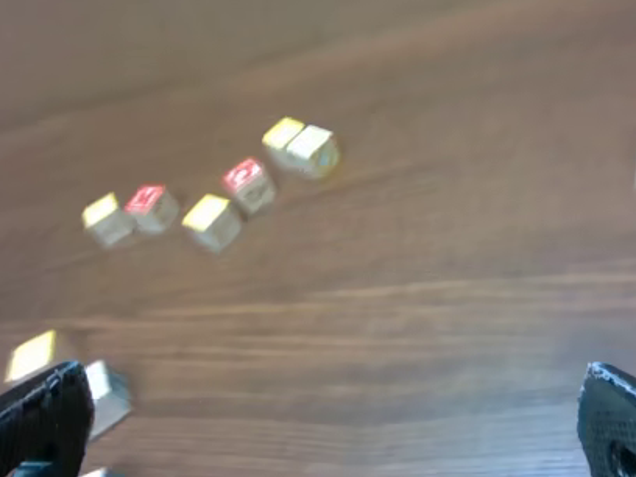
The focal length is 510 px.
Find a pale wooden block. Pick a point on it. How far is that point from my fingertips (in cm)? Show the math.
Where the fingertips would meet: at (331, 389), depth ≈ 9.5 cm
Pale wooden block: at (248, 183), depth ≈ 42.1 cm
Forward = object depth - fingertip depth = 42.1 - 9.5 = 32.6 cm
Right of the fingertips ≈ -6.9 cm
Down from the fingertips ≈ -5.2 cm
Straight-line distance = √(forward² + right² + down²) = √(32.6² + (-6.9)² + (-5.2)²) = 33.7 cm
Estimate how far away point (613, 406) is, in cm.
8.3
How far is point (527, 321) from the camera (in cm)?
28.8
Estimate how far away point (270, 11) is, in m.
0.61
